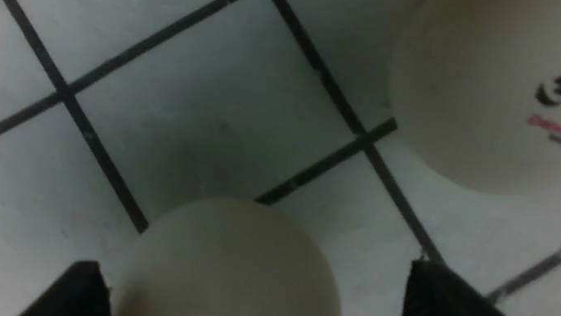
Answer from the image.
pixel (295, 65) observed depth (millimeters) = 150
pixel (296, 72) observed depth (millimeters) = 150
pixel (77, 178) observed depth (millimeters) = 145
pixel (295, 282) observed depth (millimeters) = 116
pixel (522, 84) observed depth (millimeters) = 115
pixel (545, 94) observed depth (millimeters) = 114
